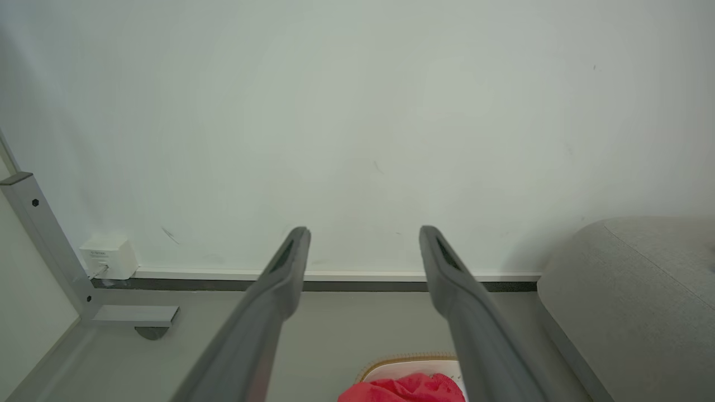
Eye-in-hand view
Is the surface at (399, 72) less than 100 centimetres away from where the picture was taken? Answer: yes
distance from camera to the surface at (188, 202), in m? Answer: approximately 0.602 metres
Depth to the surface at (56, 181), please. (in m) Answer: approximately 0.555 metres
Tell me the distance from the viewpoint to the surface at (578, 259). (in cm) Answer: approximately 55.4 centimetres
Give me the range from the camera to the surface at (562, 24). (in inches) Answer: approximately 18.6 inches
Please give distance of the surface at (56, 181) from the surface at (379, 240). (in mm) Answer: approximately 732 millimetres
